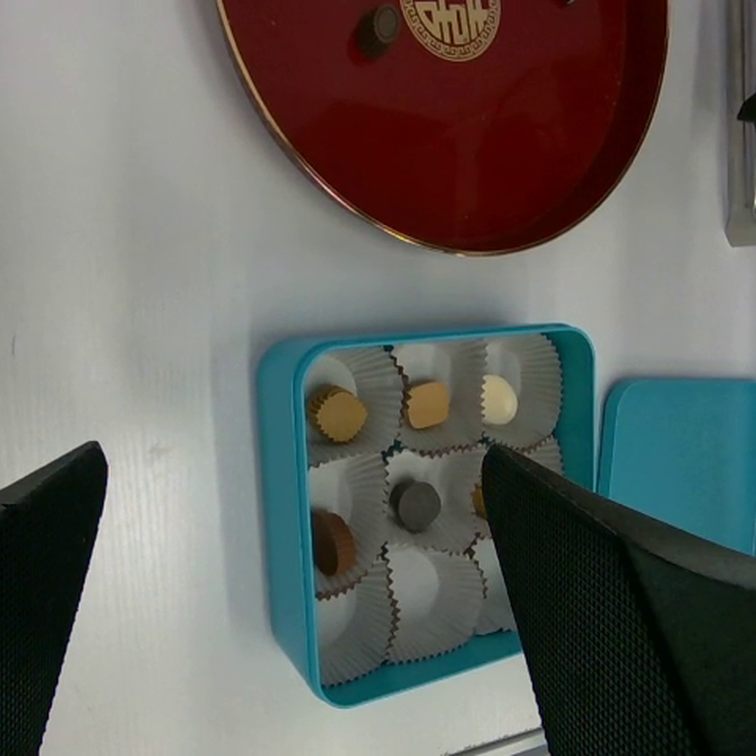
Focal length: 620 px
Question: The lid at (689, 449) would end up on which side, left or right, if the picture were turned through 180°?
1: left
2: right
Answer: 1

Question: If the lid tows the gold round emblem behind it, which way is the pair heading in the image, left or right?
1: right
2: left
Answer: 1

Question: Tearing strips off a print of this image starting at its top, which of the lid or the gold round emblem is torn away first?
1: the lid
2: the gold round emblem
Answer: 2

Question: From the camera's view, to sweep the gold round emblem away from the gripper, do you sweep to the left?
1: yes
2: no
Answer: 2

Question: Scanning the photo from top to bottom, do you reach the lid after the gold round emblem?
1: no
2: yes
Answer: 2

